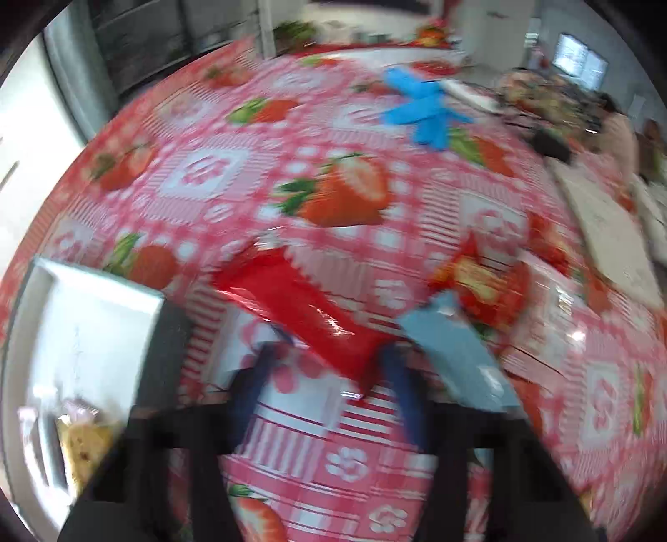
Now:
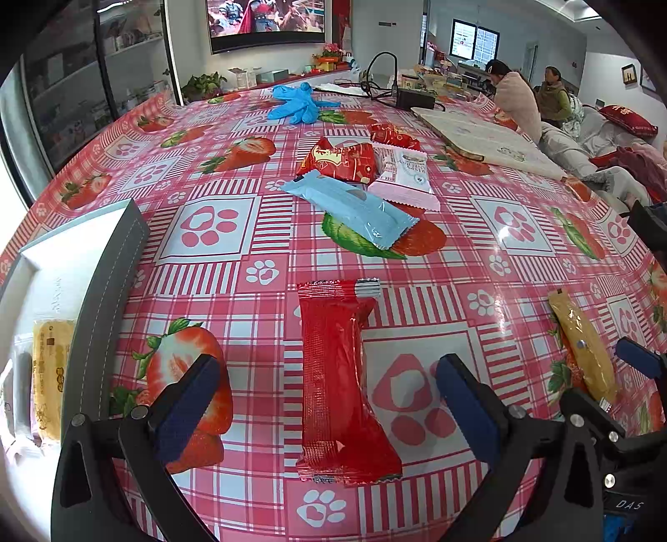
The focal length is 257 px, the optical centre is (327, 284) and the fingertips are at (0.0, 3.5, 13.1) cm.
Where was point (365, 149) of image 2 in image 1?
[519, 275]
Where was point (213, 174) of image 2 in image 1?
[296, 225]
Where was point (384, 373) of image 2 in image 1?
out of view
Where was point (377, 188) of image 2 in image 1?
[515, 358]
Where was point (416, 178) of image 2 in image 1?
[558, 350]
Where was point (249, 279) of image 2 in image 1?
[329, 469]
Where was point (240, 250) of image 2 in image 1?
[324, 421]
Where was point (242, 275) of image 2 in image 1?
[322, 460]
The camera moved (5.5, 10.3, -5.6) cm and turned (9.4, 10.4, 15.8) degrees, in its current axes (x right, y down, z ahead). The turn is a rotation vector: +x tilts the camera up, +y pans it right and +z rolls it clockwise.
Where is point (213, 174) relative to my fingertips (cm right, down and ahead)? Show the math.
Match in image 1: (296, 225)
Lens distortion: too large to triangulate
Depth by eye ≈ 21.1 cm
Right of the camera ≈ -10.8 cm
Down from the camera ≈ -10.4 cm
Offset = (right, down, depth) − fingertips = (-10.8, -10.4, 21.1) − (0.0, 3.5, 13.1) = (-10.8, -13.9, 8.0) cm
Would the fingertips close on that exact spot? no
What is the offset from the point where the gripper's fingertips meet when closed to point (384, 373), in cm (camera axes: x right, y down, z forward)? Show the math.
Match in image 1: out of view, so can't triangulate
Depth by eye ≈ 10.9 cm
Right of the camera ≈ 2.6 cm
Down from the camera ≈ 4.0 cm
Offset = (right, down, depth) − fingertips = (2.6, 4.0, 10.9) − (0.0, 3.5, 13.1) = (2.6, 0.5, -2.2) cm
Would the fingertips close on that exact spot? maybe
